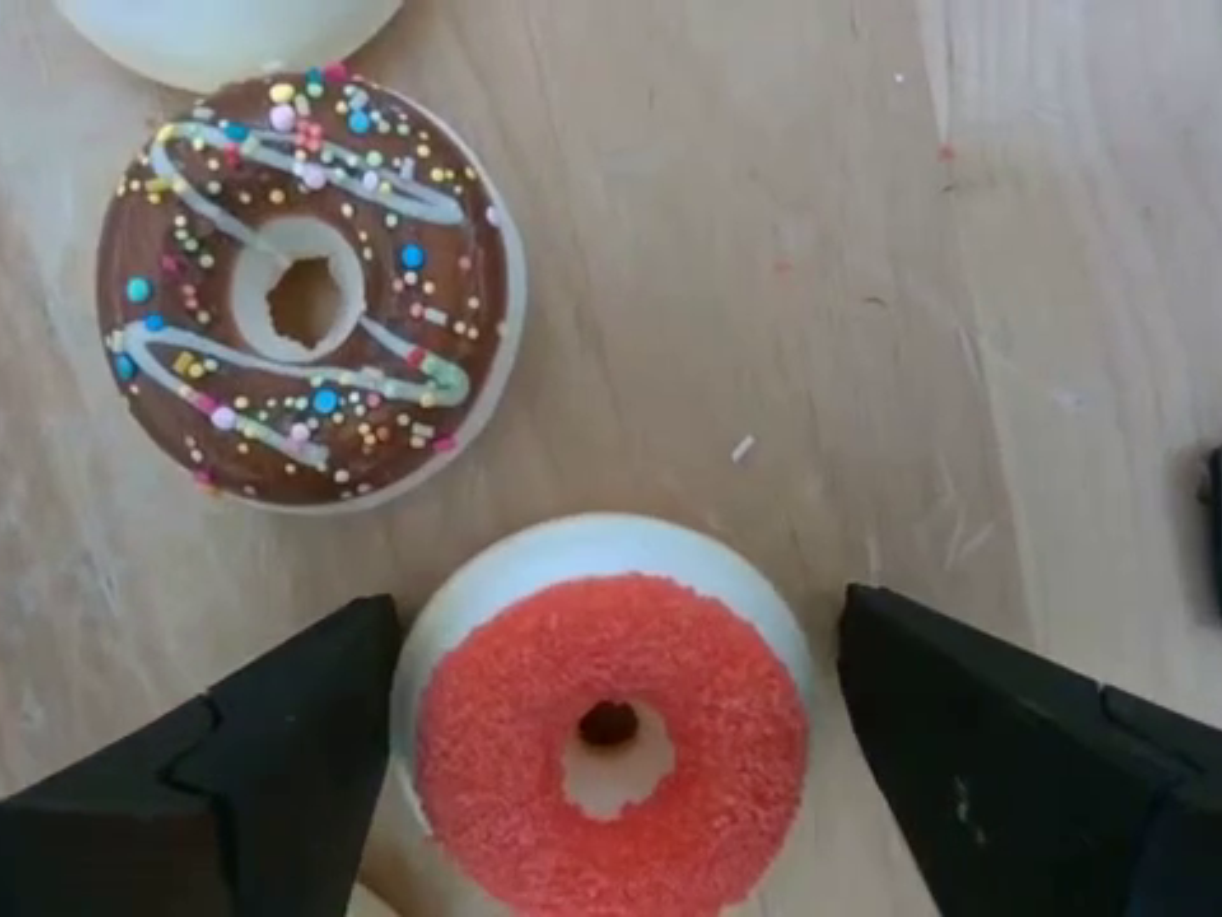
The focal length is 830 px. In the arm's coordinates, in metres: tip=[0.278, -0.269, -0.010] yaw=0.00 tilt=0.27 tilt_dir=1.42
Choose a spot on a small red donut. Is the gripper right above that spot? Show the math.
Small red donut: at (604, 739)
Spot straight below the gripper: (612, 610)
Offset right in the image ≈ -0.003 m
Offset up in the image ≈ -0.011 m
Image right, in the arm's axes = (cos(yaw), sin(yaw)) = (cos(0.00), sin(0.00)) = (1.000, 0.000)
Image up, in the arm's axes = (-sin(yaw), cos(yaw)) = (0.000, 1.000)
Move = offset right × image right + offset up × image up = -0.003 × (1.000, 0.000) + (-0.011) × (0.000, 1.000) = (-0.003, -0.011) m
Target = tip + move = (0.278, -0.269) + (-0.003, -0.011) = (0.275, -0.280) m
Length of the move = √((-0.003)² + (-0.011)²) = 0.011 m
Lined up (within 0.02 m)? 0.011 < 0.02, so yes
